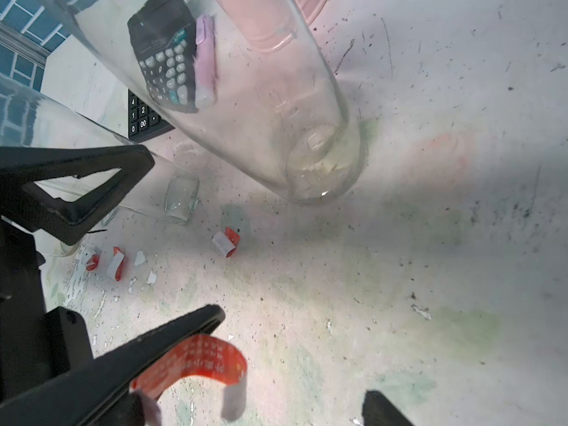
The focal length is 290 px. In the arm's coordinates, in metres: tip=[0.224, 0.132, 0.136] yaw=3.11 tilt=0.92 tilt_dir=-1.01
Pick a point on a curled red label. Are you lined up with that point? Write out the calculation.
Curled red label: pixel (198, 363)
Spot straight below the gripper: (359, 363)
Gap right in the image ≈ -0.024 m
Gap up in the image ≈ 0.010 m
Image right, in the arm's axes = (cos(yaw), sin(yaw)) = (cos(3.11), sin(3.11)) = (-1.000, 0.032)
Image up, in the arm's axes = (-sin(yaw), cos(yaw)) = (-0.032, -1.000)
Move = gap right × image right + gap up × image up = -0.024 × (-1.000, 0.032) + 0.010 × (-0.032, -1.000) = (0.024, -0.011) m
Target = tip + move = (0.224, 0.132) + (0.024, -0.011) = (0.248, 0.121) m
Distance to move = √(0.024² + (-0.011)²) = 0.026 m
Lined up (within 0.02 m)? 0.026 ≥ 0.02, so no
